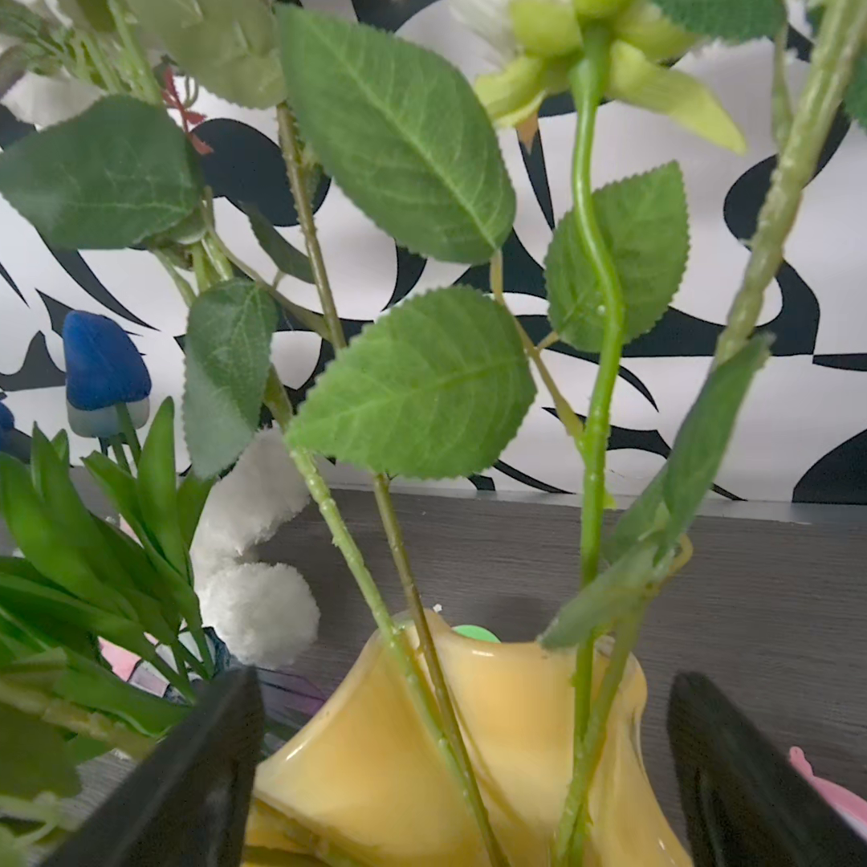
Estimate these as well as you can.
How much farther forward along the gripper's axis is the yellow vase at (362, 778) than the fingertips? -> 1.6 inches ahead.
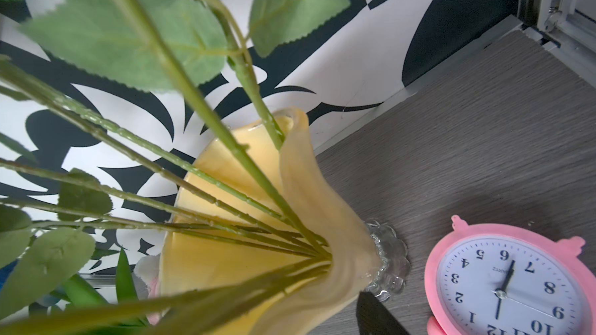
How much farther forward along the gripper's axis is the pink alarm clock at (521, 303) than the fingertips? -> 2.1 inches ahead.
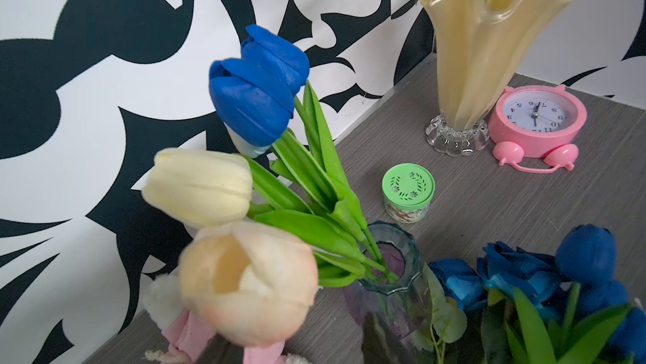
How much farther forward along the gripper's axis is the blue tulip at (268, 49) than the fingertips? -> 3.6 inches ahead.
